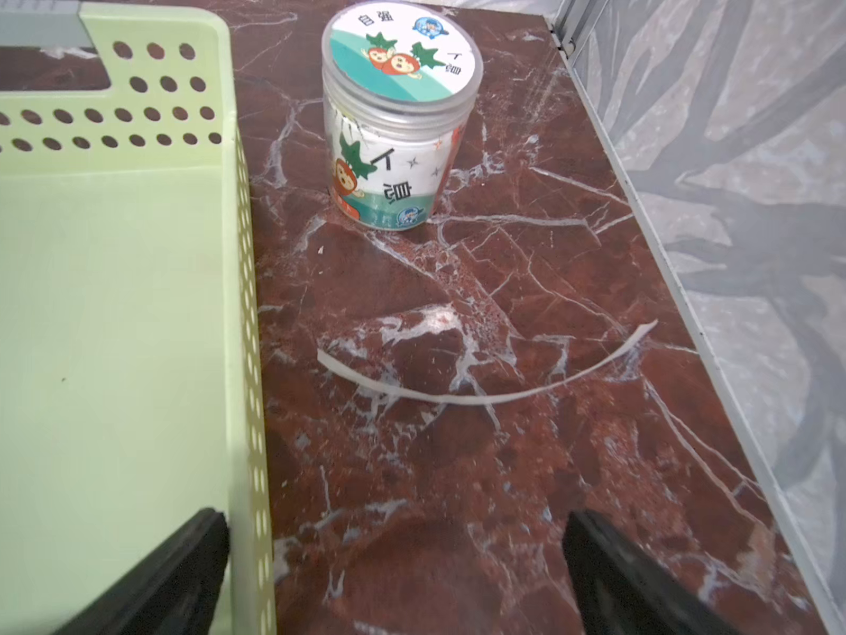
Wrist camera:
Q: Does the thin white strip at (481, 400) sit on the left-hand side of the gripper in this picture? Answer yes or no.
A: No.
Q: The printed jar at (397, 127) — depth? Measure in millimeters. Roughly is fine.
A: 175 millimetres.
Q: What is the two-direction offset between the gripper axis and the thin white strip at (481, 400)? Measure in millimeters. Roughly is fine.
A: You'd move 48 millimetres right and 43 millimetres down.
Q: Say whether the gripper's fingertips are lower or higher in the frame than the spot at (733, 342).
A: The gripper's fingertips are lower in the frame.
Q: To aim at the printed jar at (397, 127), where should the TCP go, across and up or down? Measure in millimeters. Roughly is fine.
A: Left 1 millimetre and up 89 millimetres.
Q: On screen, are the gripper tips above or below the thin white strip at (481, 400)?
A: In the 2D image, the gripper tips are below the thin white strip at (481, 400).
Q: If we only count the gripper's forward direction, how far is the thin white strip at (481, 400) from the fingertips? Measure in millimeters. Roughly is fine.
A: 103 millimetres.
